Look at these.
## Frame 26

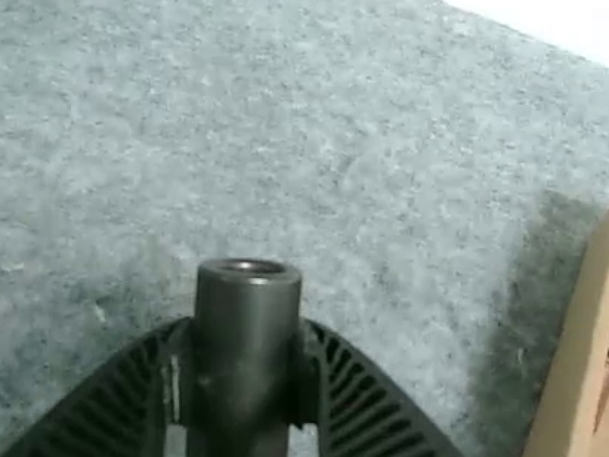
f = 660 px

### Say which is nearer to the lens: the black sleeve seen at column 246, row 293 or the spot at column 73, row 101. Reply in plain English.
The black sleeve seen at column 246, row 293, by the look of it.

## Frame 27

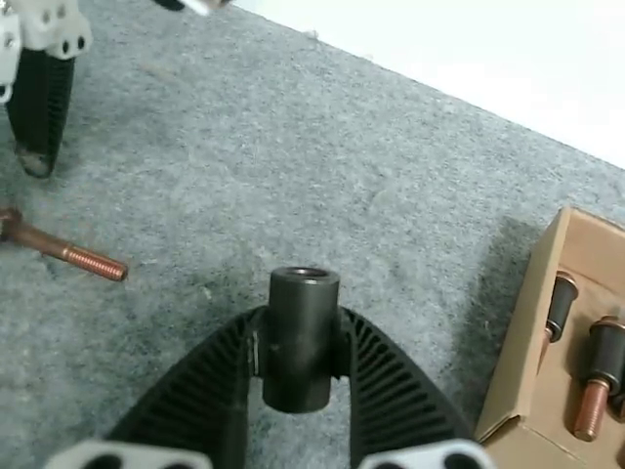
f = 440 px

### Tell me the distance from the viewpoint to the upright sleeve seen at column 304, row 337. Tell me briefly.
Somewhere near 11.9 centimeters.

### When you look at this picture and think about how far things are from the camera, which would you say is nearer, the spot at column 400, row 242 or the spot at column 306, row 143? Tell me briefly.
the spot at column 400, row 242

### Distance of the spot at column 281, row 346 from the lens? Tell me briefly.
About 11.9 centimeters.

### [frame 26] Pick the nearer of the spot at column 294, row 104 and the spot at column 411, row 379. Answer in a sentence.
The spot at column 411, row 379 is nearer.

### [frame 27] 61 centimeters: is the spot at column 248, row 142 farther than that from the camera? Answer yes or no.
no

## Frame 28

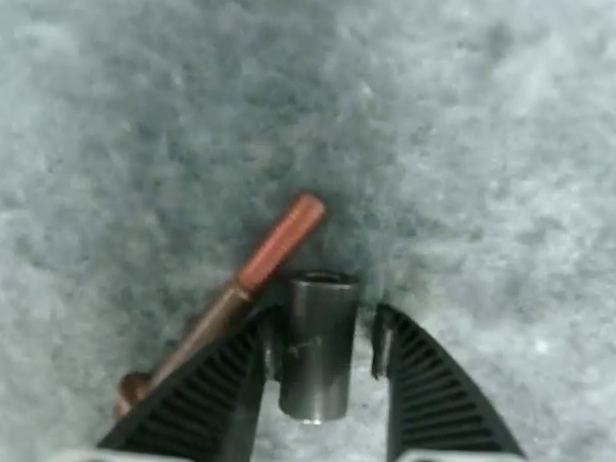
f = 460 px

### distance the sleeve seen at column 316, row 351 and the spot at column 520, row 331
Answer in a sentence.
It comes to 6.2 centimeters.

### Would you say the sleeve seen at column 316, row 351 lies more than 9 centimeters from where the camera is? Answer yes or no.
yes

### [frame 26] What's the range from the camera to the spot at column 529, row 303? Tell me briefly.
About 26.2 centimeters.

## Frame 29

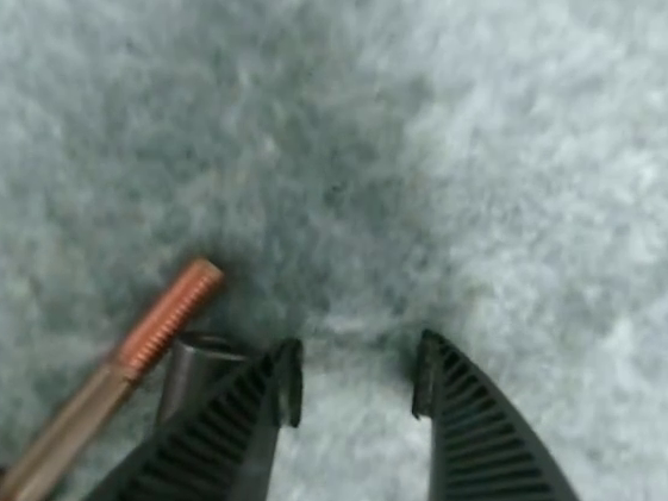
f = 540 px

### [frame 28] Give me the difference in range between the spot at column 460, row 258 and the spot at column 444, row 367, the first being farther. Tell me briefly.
2.9 centimeters.

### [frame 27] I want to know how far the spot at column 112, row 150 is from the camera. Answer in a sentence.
The depth is 27.4 centimeters.

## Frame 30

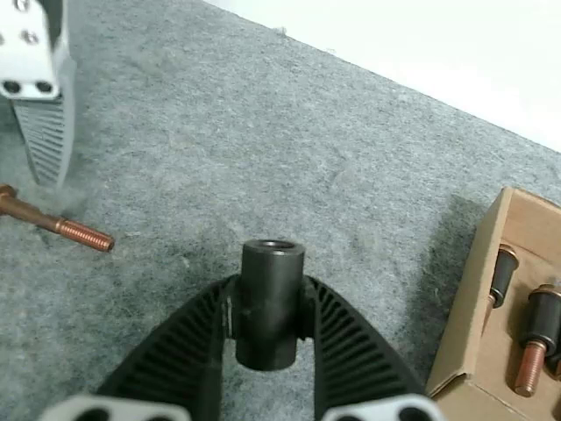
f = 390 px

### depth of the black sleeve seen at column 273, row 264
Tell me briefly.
About 11.8 centimeters.

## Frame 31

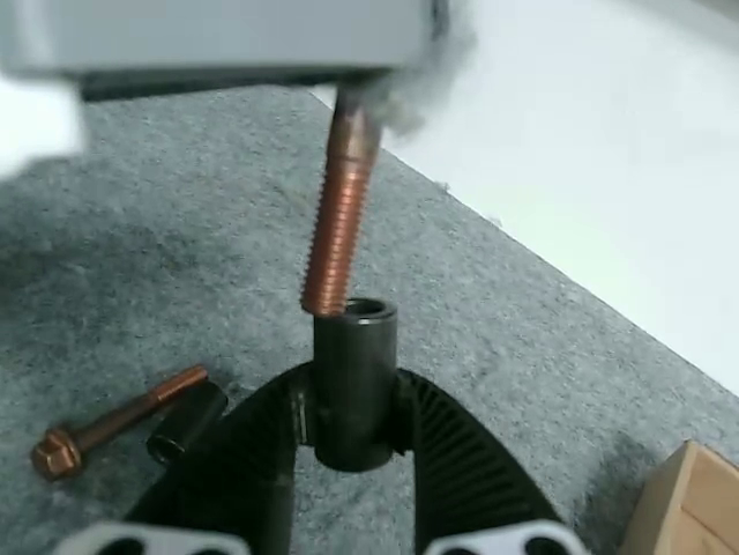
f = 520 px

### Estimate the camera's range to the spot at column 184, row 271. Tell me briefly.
Close to 28.9 centimeters.

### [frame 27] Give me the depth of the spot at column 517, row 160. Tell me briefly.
Roughly 36.2 centimeters.

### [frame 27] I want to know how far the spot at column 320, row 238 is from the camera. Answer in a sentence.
The camera is 25.7 centimeters from the spot at column 320, row 238.

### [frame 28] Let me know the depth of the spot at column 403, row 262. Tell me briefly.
Maybe 13.0 centimeters.

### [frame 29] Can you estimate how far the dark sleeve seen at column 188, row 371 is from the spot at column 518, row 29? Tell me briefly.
~10.8 centimeters

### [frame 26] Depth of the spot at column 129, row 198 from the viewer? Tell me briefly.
About 25.4 centimeters from the camera.

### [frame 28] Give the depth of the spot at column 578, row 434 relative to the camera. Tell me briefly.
Roughly 13.5 centimeters from the viewpoint.

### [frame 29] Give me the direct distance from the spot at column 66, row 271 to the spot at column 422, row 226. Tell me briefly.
About 8.6 centimeters apart.

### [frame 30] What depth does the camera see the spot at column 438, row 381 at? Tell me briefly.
Roughly 18.1 centimeters.

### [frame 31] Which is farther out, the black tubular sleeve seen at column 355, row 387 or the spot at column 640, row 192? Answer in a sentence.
The spot at column 640, row 192 is further away.

